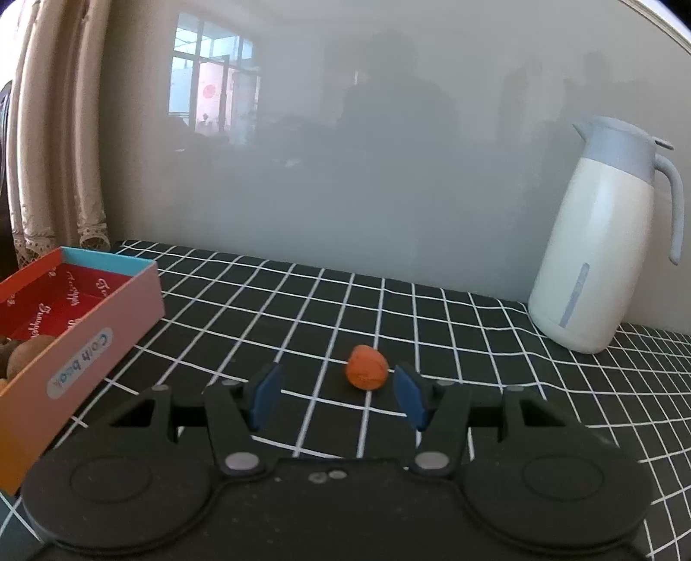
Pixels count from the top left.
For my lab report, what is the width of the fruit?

3.2 cm

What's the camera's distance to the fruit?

22.0 cm

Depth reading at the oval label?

16.7 cm

